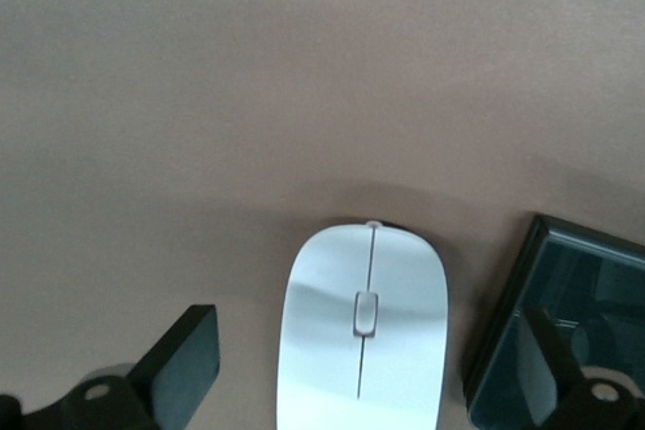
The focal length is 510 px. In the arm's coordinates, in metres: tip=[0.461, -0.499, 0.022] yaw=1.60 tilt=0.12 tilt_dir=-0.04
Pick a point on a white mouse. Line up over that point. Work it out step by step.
White mouse: at (365, 353)
Spot straight below the gripper: (368, 338)
Offset right in the image ≈ -0.001 m
Offset up in the image ≈ -0.005 m
Image right, in the arm's axes = (cos(yaw), sin(yaw)) = (cos(1.60), sin(1.60)) = (-0.029, 1.000)
Image up, in the arm's axes = (-sin(yaw), cos(yaw)) = (-1.000, -0.029)
Move = offset right · image right + offset up · image up = -0.001 · (-0.029, 1.000) + (-0.005) · (-1.000, -0.029) = (0.005, -0.001) m
Goal = tip + move = (0.461, -0.499) + (0.005, -0.001) = (0.466, -0.500) m
Distance to move = √(0.005² + (-0.001)²) = 0.005 m
Lined up already (within 0.02 m)? 0.005 < 0.02, so yes
